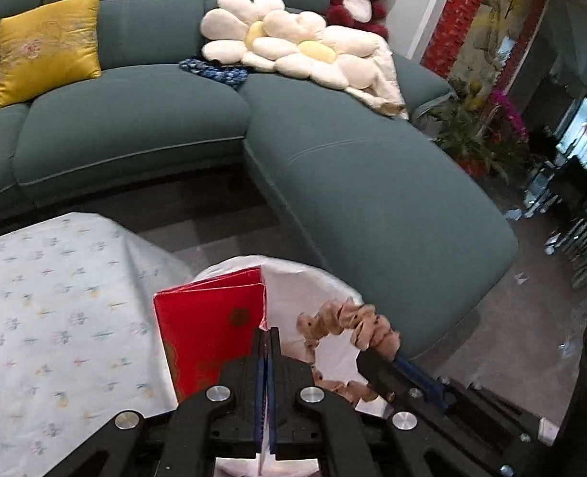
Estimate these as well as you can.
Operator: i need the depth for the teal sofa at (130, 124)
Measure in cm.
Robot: 64.2
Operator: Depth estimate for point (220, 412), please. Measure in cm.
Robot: 6.9
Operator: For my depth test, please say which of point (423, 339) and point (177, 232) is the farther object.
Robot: point (177, 232)
